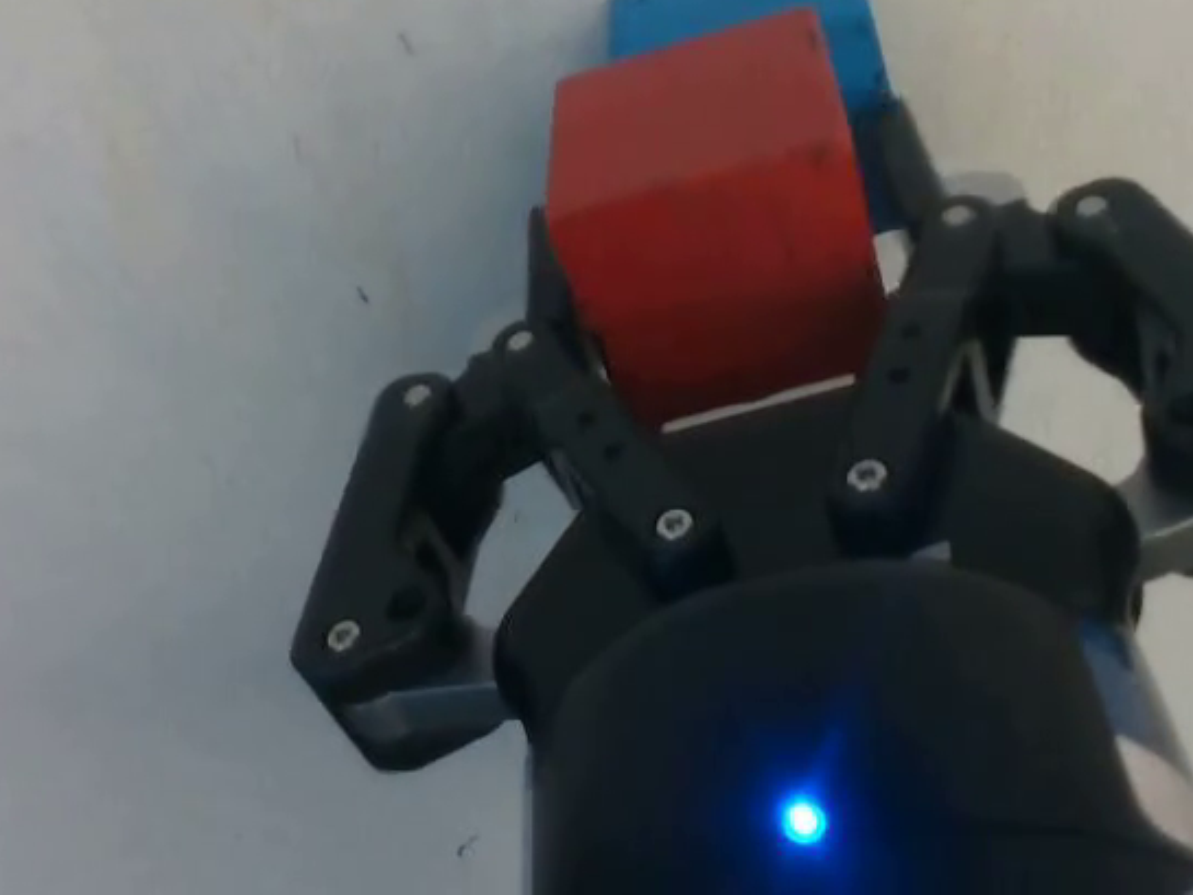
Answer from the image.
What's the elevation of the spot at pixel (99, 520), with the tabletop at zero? Its height is 0.0 cm.
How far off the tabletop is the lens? It's 28.2 cm up.
